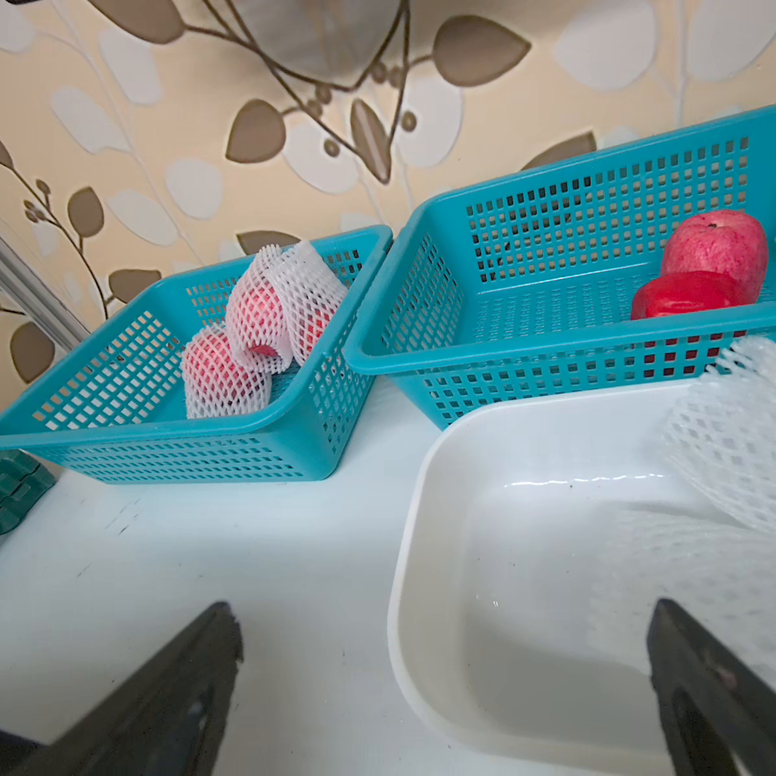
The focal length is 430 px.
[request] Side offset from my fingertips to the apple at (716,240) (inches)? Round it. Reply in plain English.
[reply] To be in line with the apple at (716,240), the fingertips should slide 8 inches to the right.
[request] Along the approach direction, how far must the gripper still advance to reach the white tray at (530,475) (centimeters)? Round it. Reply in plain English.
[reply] Only counting the approach direction, the white tray at (530,475) is forward of the fingertip plane by 17 centimeters.
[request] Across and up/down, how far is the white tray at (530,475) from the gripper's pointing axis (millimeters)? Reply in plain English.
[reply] The sideways and vertical offset from the gripper's axis to the white tray at (530,475) is 63 millimeters to the right and 96 millimeters down.
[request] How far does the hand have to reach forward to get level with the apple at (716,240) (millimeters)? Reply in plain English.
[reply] Depth-wise, along the approach, the apple at (716,240) lies in front of the fingers by 252 millimeters.
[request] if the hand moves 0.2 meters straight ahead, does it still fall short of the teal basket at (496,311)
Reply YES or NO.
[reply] YES
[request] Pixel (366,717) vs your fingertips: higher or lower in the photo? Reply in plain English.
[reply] In the photo, pixel (366,717) appears lower than the fingertips.
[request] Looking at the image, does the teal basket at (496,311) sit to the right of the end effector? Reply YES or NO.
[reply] YES
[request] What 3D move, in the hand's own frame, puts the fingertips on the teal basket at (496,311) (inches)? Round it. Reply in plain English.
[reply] The fingertips will meet the teal basket at (496,311) after a gripper-frame move of 2 inches to the right, 2 inches down and 15 inches forward.
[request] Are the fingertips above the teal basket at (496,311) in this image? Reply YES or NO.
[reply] NO.
